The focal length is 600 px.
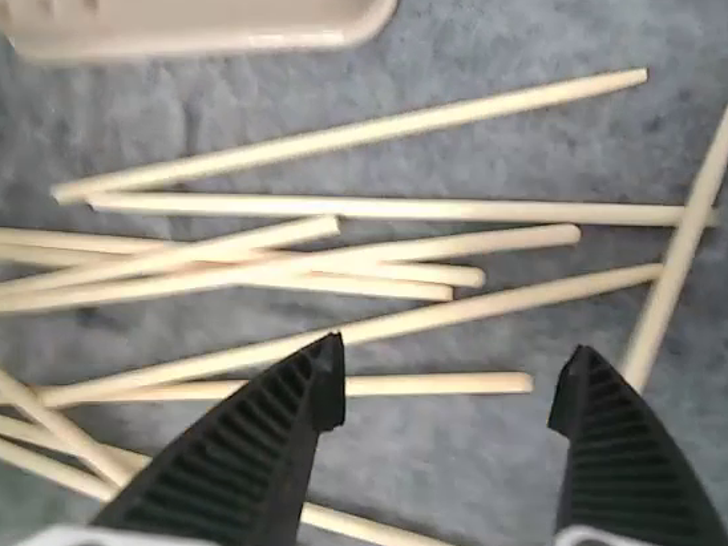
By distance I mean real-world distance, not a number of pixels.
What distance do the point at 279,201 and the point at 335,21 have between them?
0.06 meters

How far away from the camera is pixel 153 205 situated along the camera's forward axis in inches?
7.88

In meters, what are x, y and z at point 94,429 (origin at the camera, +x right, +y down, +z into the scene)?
(-0.090, 0.052, 0.207)

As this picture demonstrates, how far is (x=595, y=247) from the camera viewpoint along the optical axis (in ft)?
0.55

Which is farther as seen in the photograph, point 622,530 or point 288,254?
point 288,254

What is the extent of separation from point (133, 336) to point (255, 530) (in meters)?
0.14

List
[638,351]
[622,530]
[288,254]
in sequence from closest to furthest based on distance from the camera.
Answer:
1. [622,530]
2. [638,351]
3. [288,254]

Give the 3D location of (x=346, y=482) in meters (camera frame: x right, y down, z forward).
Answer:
(-0.005, 0.064, 0.184)

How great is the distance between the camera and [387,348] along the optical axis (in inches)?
7.17

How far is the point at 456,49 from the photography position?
0.18 m

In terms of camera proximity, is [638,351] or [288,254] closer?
[638,351]

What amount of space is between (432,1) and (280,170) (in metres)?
0.07

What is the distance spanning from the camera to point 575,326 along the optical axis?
0.552 ft

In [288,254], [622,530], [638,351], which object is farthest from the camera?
[288,254]

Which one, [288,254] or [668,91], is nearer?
[668,91]

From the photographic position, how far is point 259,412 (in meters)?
0.10

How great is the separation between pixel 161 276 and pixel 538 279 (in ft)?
0.40

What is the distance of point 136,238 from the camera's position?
205 mm

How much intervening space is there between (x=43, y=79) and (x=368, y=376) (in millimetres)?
157

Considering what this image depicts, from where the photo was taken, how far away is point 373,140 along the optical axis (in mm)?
185

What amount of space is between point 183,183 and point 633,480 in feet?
0.53

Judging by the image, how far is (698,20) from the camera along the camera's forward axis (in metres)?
0.16

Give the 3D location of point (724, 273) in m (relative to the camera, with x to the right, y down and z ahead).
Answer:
(0.098, 0.000, 0.159)
